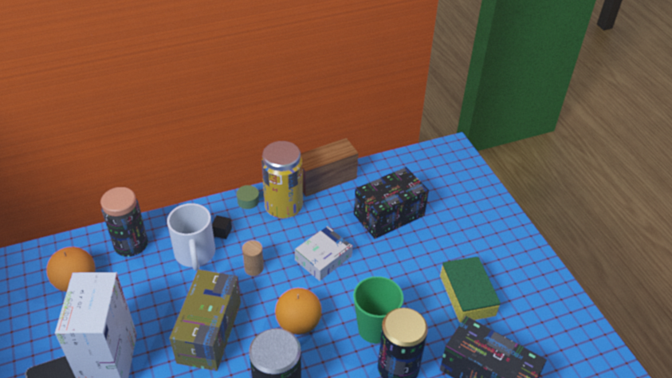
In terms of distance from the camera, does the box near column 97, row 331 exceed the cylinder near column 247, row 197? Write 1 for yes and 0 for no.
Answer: 0
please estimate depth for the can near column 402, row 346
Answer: 101 centimetres
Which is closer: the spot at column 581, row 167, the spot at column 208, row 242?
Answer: the spot at column 208, row 242
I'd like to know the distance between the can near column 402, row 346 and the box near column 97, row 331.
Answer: 42 centimetres
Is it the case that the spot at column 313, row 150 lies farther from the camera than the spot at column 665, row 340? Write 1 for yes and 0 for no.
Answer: 0
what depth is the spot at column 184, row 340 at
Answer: 106 centimetres
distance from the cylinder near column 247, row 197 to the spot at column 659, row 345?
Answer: 127 centimetres
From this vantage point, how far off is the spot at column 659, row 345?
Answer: 192 centimetres
